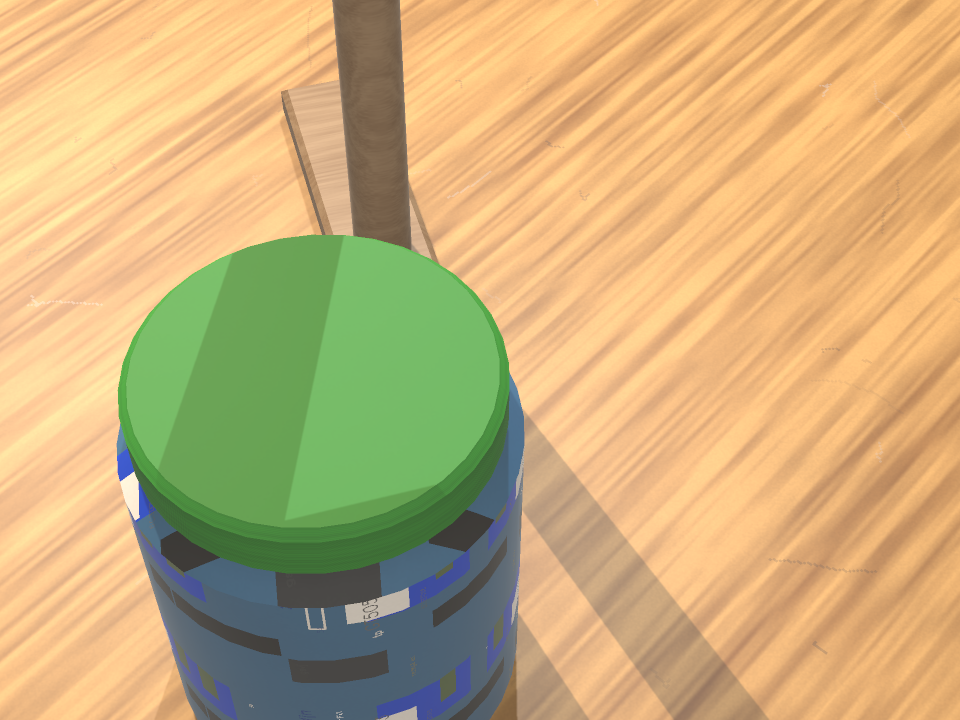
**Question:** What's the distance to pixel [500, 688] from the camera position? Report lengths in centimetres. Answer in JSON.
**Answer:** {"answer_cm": 38.1}

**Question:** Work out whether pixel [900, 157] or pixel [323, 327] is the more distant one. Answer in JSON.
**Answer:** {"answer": "pixel [900, 157]"}

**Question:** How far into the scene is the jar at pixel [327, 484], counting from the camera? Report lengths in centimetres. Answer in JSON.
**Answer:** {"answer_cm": 29.7}

